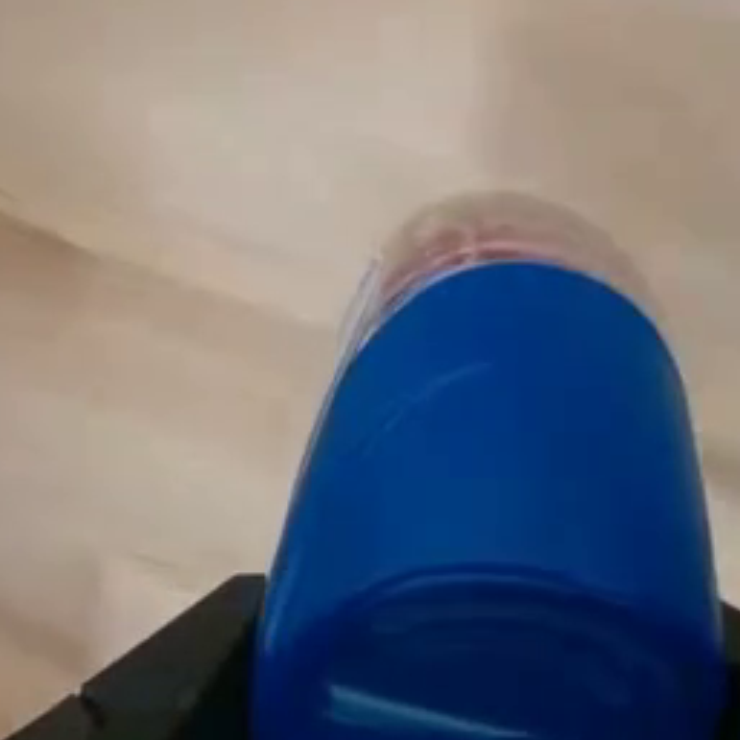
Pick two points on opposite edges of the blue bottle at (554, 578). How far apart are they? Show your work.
Actual size: about 3.7 cm
Endpoints: (272, 578), (712, 578)
Size in the image = 712 - 272 = 440 px
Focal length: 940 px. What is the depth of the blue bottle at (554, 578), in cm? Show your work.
Distance from the camera = focal length * actual size / size in the image = 940 * 3.7 / 440 = 7.9 cm
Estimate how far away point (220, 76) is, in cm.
24.6
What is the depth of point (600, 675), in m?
0.07
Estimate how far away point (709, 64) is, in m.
0.21
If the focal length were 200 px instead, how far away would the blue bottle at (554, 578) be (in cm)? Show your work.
Distance from the camera = focal length * actual size / size in the image = 200 * 3.7 / 440 = 1.7 cm
